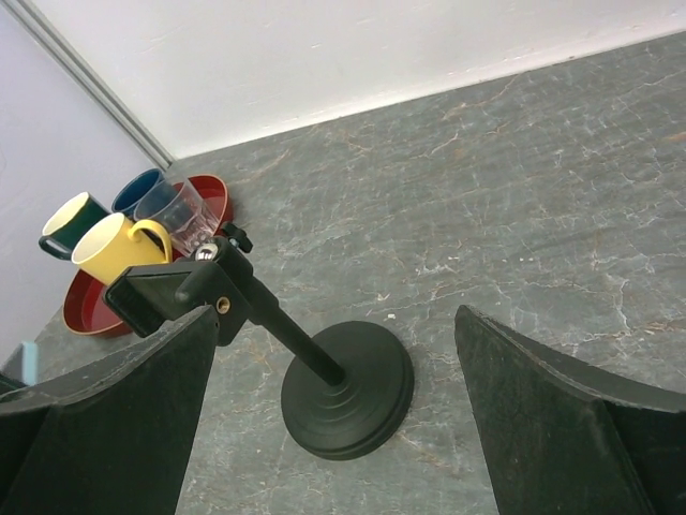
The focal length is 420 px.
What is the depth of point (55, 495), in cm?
6.6
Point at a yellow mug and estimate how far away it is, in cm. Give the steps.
Pixel: (115, 246)
Edges: (74, 262), (164, 229)
Size in pixels = sqrt((164 - 74)**2 + (262 - 229)**2) = 96 px
Real size ~ 11.1 cm
Distance = focal length * real size / size in pixels = 420 * 11.1 / 96 = 48.6 cm
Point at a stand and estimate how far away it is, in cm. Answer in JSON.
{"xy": [348, 381], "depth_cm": 32.0}
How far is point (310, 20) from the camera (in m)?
0.58
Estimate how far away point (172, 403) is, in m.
0.11
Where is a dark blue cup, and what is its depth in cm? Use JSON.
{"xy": [124, 203], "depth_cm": 62.1}
